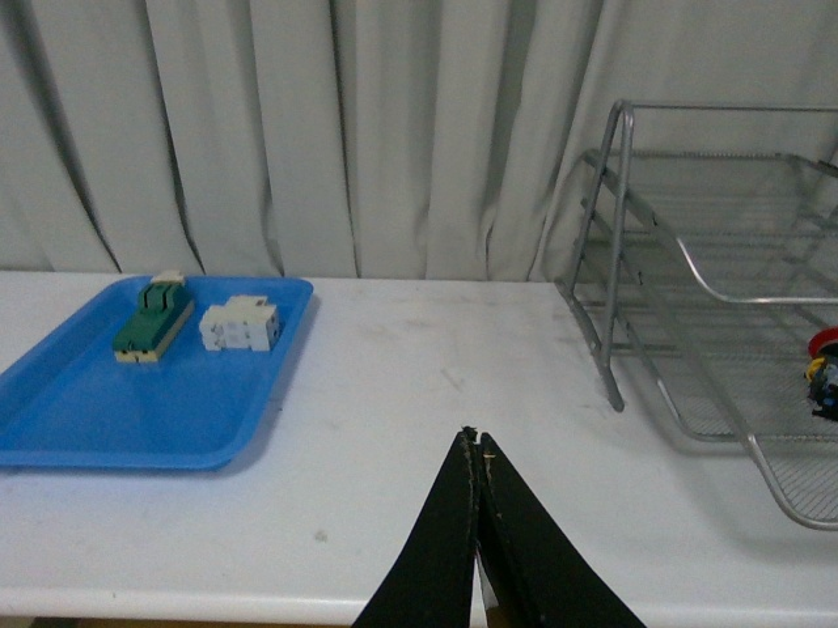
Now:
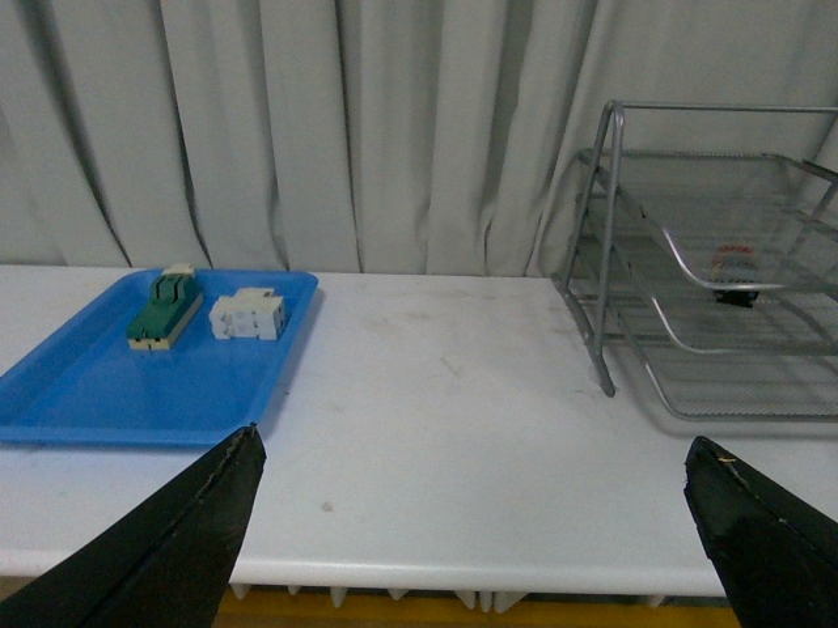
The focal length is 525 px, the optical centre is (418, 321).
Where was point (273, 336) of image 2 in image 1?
[265, 347]
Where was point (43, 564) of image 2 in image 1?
[15, 602]
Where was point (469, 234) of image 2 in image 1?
[470, 239]
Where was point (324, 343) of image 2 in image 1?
[319, 354]
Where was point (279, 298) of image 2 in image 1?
[272, 307]
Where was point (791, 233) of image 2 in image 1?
[807, 239]
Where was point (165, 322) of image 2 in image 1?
[153, 333]
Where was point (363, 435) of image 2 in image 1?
[359, 455]
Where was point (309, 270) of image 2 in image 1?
[304, 275]
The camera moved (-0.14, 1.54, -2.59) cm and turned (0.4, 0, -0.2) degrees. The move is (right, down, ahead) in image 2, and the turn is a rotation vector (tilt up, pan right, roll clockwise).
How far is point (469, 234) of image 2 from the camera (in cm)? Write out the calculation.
Same point in image 1: (470, 239)
Lens distortion: small
Corrected for the turn = (470, 239) rotated by (-0.4, 0, 0.2) degrees = (470, 243)
Shift in y = 243 - 234 = 9 px, too small to triangulate
Depth ≈ 70.8 cm
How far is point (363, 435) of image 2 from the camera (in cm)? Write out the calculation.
Same point in image 1: (359, 455)
Lens distortion: small
Corrected for the turn = (359, 455) rotated by (-0.4, 0, 0.2) degrees = (358, 459)
Shift in y = 459 - 435 = 24 px
Pixels from centre = 459 - 321 = 138 px
Depth = (focal length * move down - pixels from centre * move ahead) / shift = (525 * 1.54 - 138 * (-2.59)) / 24 = (808.5 - (-357.42)) / 24 = 1165.92 / 24 = 48.6 cm
